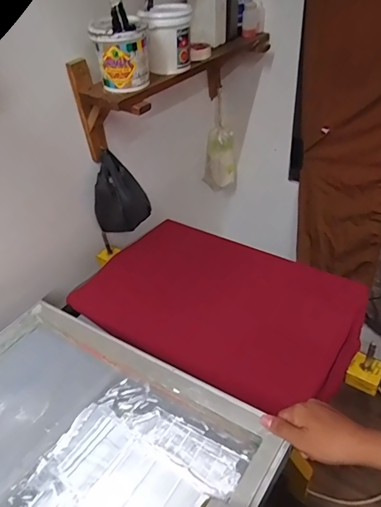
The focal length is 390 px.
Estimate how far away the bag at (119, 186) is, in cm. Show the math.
Edges: (107, 149), (107, 232)
Actual span: about 23.5 cm
Span in the image = 232 - 149 = 83 px
Distance from the camera = focal length * actual span / span in the image = 390 * 23.5 / 83 = 110.4 cm
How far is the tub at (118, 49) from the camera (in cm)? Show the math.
Edges: (130, 15), (130, 92)
Actual span: about 16.7 cm
Span in the image = 92 - 15 = 77 px
Distance from the camera = focal length * actual span / span in the image = 390 * 16.7 / 77 = 84.6 cm
